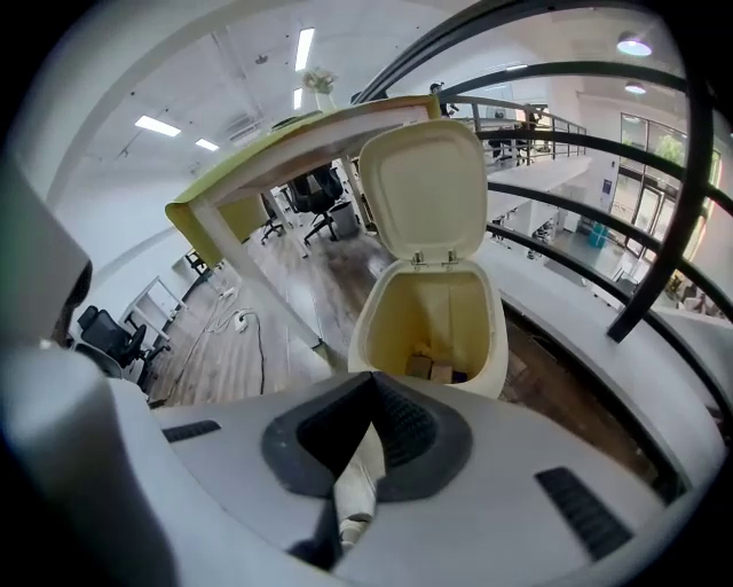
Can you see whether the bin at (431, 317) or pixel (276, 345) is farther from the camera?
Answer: pixel (276, 345)
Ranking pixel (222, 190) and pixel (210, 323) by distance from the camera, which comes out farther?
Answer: pixel (210, 323)
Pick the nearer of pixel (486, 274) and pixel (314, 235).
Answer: pixel (486, 274)
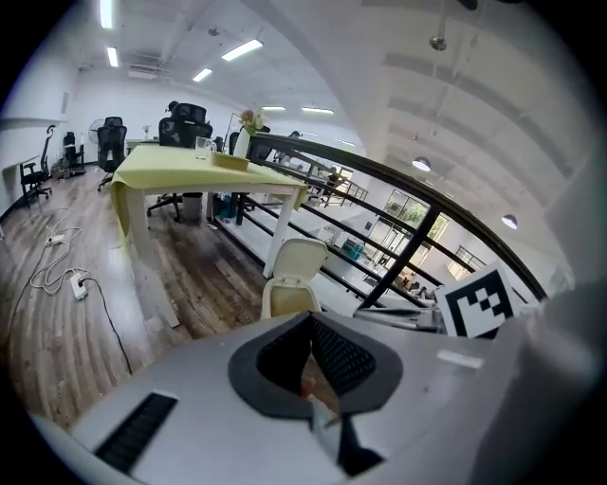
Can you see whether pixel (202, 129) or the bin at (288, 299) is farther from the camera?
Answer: pixel (202, 129)
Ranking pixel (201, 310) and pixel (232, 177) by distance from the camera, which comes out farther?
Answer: pixel (201, 310)
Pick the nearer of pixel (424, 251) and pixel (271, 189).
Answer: pixel (271, 189)
